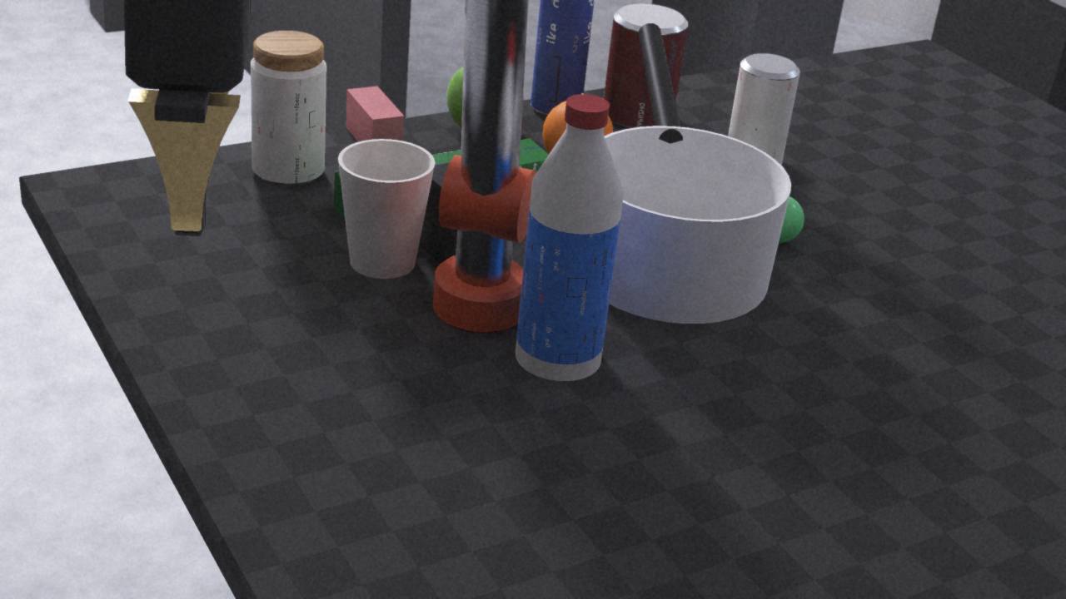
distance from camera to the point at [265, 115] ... 127 cm
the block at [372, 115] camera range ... 136 cm
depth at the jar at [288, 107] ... 127 cm
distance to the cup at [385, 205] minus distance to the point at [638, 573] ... 23 cm
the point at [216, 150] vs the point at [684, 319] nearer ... the point at [216, 150]
